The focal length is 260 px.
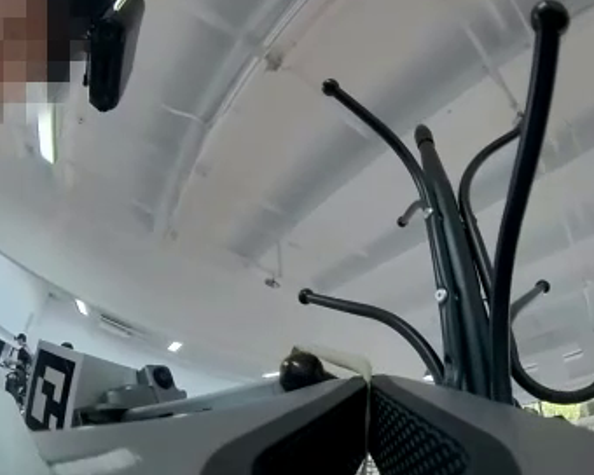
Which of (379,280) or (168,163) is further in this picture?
(379,280)

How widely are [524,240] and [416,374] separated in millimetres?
3629

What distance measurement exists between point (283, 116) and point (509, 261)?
7.989 ft

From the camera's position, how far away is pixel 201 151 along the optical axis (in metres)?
2.535

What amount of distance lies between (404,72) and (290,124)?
107.7 cm

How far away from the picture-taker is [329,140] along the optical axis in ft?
7.908

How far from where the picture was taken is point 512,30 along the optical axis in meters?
1.231

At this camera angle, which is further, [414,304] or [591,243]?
[414,304]

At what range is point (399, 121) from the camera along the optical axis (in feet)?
6.878

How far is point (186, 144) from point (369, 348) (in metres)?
4.435

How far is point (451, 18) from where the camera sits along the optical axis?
1356mm

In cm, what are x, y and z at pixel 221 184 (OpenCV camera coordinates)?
(-84.2, -57.9, 297.3)

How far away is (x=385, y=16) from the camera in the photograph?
1.502 meters

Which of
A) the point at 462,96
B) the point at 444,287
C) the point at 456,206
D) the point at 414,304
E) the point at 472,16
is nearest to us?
the point at 444,287

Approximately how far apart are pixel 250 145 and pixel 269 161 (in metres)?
0.247

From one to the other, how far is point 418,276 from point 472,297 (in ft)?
12.441

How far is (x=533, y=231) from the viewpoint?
7.728ft

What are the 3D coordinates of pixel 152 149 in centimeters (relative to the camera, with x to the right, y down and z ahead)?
(-146.9, -86.6, 259.9)

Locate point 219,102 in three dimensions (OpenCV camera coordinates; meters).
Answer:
(-0.682, -1.106, 2.138)

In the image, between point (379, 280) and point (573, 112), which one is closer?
point (573, 112)

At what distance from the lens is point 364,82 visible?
6.325 feet

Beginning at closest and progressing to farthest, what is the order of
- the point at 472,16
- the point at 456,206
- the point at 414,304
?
the point at 456,206 → the point at 472,16 → the point at 414,304

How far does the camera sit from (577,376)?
3.153m
